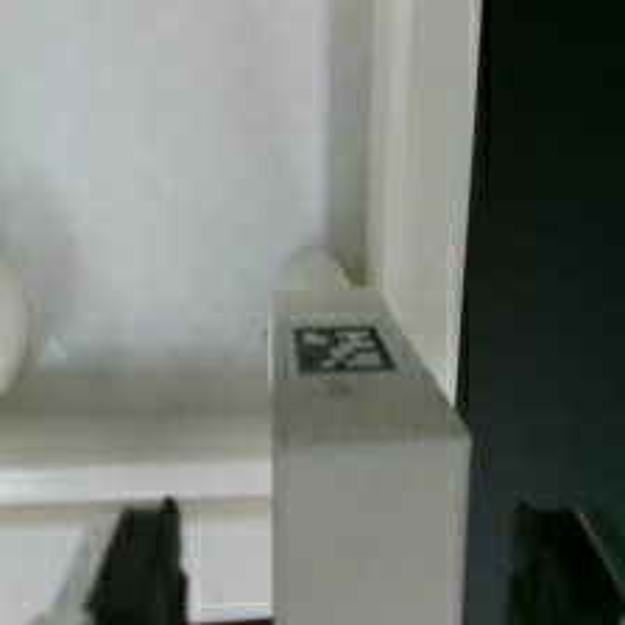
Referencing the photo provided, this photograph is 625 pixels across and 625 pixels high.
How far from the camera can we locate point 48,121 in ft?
0.482

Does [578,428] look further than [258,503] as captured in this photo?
Yes

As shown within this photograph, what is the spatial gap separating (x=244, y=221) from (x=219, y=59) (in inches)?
1.27

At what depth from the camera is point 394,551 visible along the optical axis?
71mm

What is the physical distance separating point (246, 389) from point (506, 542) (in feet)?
0.391

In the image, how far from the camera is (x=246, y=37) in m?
0.152

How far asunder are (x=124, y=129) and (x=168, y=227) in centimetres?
2.3

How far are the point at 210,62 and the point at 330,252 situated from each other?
5.6 cm

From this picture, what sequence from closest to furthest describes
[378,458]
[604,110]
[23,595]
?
1. [378,458]
2. [23,595]
3. [604,110]

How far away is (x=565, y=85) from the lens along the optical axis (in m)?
0.171

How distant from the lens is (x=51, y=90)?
0.479 feet

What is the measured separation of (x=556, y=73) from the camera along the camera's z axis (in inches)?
6.67

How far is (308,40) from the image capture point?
155mm

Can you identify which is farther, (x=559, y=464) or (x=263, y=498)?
(x=559, y=464)

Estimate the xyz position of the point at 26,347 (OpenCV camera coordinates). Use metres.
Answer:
(-0.102, 0.008, 0.155)

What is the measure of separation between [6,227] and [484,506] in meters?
0.191

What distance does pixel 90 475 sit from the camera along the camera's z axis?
13.7 cm

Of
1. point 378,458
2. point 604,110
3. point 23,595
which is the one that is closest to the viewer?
point 378,458

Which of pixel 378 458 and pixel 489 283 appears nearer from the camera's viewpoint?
pixel 378 458

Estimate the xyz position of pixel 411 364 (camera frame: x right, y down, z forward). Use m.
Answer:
(0.019, 0.006, 0.090)

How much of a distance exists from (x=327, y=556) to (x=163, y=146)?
113 mm

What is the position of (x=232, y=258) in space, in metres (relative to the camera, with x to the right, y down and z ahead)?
(-0.031, -0.010, 0.161)

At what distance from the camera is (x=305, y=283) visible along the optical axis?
0.151 m
